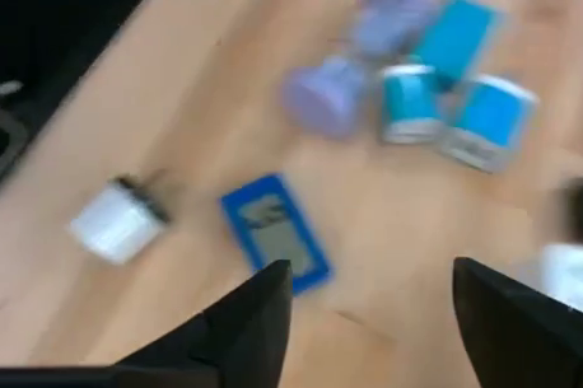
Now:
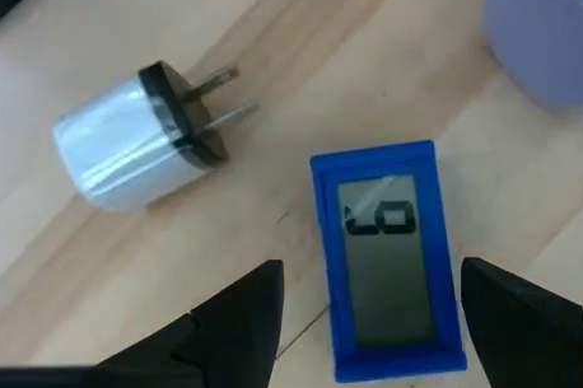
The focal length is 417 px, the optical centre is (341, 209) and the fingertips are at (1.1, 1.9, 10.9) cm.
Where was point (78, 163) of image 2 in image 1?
[90, 238]
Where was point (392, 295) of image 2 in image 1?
[287, 254]
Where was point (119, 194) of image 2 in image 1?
[119, 249]
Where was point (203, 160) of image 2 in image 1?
[161, 221]
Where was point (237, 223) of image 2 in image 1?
[189, 252]
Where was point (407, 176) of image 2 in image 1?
[274, 192]
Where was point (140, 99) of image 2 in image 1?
[117, 193]
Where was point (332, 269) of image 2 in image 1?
[250, 251]
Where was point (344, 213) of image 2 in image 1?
[245, 221]
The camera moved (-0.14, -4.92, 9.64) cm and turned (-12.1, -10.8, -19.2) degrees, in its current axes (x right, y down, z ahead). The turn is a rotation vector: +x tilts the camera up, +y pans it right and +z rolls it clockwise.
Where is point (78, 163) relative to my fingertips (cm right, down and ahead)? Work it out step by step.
In image 1: (90, 238)
Lens distortion: small
Without the rotation = (90, 238) rotated by (12.1, 10.8, 19.2) degrees = (199, 85)
Disparity in x = 199 − 78 = 121 px
Pixels from centre = 199 − 341 = -142 px
Depth = (focal length × move right − pixels from centre × move ahead) ÷ disparity = (417 × (-0.14) − (-142) × 9.64) ÷ 121 = (-58.38 − (-1368.88)) ÷ 121 = 1310.5 ÷ 121 = 10.8 cm
Right of the camera = (x − centre x) × depth ÷ focal length = (78 − 341) × 10.8 ÷ 417 = -6.8 cm
Down from the camera = (y − centre y) × depth ÷ focal length = (163 − 209) × 10.8 ÷ 417 = -1.2 cm
Offset = (right, down, depth) − fingertips = (-6.8, -1.2, 10.8) − (1.1, 1.9, 10.9) = (-7.9, -3.1, -0.1) cm
Between the fingers? no
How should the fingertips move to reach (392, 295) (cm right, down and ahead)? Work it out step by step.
In image 1: (287, 254)
Lens distortion: small
Without the rotation = (287, 254) rotated by (12.1, 10.8, 19.2) degrees = (368, 160)
Disparity in y = 160 − 295 = -135 px
Pixels from centre = 160 − 209 = -49 px
Depth = (focal length × move down − pixels from centre × move ahead) ÷ disparity = (417 × (-4.92) − (-49) × 9.64) ÷ (-135) = (-2051.64 − (-472.36)) ÷ (-135) = -1579.28 ÷ (-135) = 11.7 cm
Right of the camera = (x − centre x) × depth ÷ focal length = (392 − 341) × 11.7 ÷ 417 = 1.4 cm
Down from the camera = (y − centre y) × depth ÷ focal length = (295 − 209) × 11.7 ÷ 417 = 2.4 cm
Offset = (right, down, depth) − fingertips = (1.4, 2.4, 11.7) − (1.1, 1.9, 10.9) = (0.3, 0.5, 0.8) cm
Between the fingers? maybe
